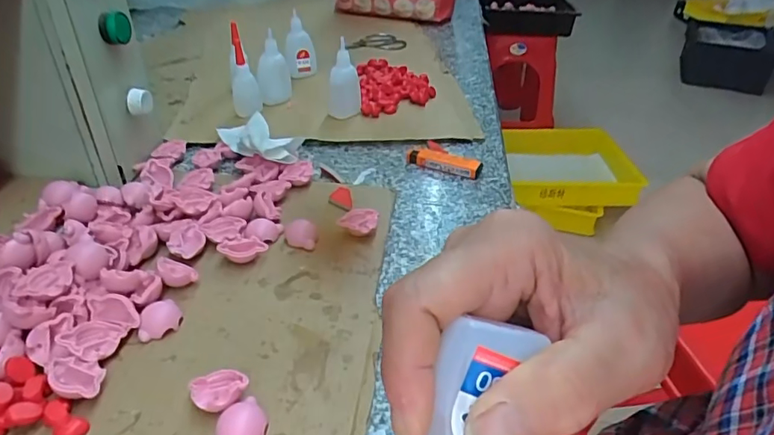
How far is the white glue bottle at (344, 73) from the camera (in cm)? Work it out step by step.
Endpoints: (343, 36), (343, 119)
Actual span: about 10.4 cm
Span in the image = 119 - 36 = 83 px
Focal length: about 520 px
Distance from the camera = focal length * actual span / span in the image = 520 * 10.4 / 83 = 65.2 cm
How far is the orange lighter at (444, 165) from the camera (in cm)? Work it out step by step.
Endpoints: (406, 154), (480, 171)
Actual span: about 8.1 cm
Span in the image = sqrt((480 - 406)^2 + (171 - 154)^2) = 76 px
Distance from the camera = focal length * actual span / span in the image = 520 * 8.1 / 76 = 55.4 cm
